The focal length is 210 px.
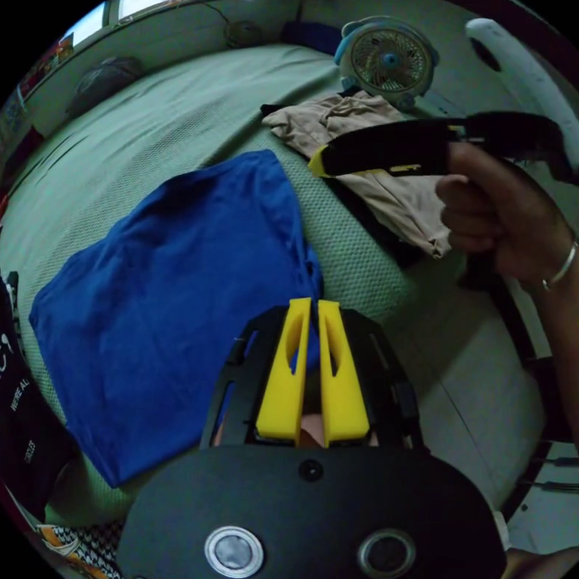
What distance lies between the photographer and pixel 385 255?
0.383 metres

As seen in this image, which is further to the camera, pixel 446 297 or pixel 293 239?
pixel 446 297

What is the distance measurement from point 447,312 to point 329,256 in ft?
4.077

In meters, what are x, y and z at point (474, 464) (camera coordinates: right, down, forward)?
(1.404, 1.322, 0.788)

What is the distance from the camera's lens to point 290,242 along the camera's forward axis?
36.3 centimetres

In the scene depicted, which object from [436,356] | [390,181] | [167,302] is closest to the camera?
[167,302]

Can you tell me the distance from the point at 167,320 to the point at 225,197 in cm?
25.0

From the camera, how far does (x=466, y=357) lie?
3.408 ft

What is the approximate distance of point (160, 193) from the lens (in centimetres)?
34.6

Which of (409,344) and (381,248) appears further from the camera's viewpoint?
(409,344)

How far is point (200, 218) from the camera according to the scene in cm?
37.1

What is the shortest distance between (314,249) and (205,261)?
196mm

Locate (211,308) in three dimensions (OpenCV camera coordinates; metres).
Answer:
(-0.127, 0.028, 0.326)

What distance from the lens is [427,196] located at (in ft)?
1.252

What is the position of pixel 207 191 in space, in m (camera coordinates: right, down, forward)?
(-0.167, -0.196, 0.381)

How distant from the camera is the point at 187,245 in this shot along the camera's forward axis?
358 mm

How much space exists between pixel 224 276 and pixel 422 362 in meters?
1.224

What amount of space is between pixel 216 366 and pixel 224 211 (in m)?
0.276

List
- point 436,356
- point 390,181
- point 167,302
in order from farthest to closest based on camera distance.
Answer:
point 436,356, point 390,181, point 167,302

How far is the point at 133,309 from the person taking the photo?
31.7 cm

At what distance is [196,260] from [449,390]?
1511 mm

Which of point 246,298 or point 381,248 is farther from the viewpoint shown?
point 381,248

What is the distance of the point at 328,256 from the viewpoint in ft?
1.229
